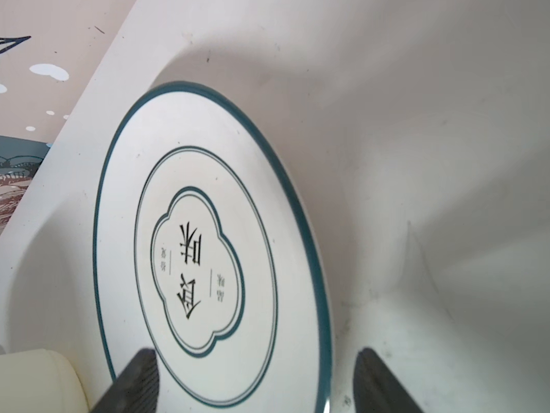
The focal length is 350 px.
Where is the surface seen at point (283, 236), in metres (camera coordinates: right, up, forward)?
(0.003, -0.010, 0.138)

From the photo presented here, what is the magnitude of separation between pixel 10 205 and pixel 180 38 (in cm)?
44.4

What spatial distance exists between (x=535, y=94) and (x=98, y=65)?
0.292m

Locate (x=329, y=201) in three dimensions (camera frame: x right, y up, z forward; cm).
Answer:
(1.9, 0.2, 12.7)

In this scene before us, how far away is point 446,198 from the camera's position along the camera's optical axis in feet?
0.332

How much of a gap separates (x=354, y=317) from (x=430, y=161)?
5.5 centimetres

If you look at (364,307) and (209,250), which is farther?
(209,250)

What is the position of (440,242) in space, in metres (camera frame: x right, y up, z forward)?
(0.047, -0.009, 0.104)

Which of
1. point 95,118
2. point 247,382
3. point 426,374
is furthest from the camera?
point 95,118

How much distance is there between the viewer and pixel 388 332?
117 mm

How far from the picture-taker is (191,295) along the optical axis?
0.182m

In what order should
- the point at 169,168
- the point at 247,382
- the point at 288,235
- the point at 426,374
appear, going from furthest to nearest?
the point at 169,168
the point at 247,382
the point at 288,235
the point at 426,374

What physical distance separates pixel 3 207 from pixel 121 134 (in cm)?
40.5

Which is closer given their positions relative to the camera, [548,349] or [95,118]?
[548,349]

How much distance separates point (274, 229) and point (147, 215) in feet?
0.330

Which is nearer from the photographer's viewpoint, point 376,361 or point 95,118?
point 376,361

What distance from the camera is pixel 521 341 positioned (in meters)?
0.094

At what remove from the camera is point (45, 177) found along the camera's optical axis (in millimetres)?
351

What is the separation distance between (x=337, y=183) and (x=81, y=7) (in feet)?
0.723

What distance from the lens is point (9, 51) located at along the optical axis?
0.778 feet

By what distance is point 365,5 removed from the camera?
0.110 m

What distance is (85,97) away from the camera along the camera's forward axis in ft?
0.885

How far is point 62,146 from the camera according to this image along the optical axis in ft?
1.030
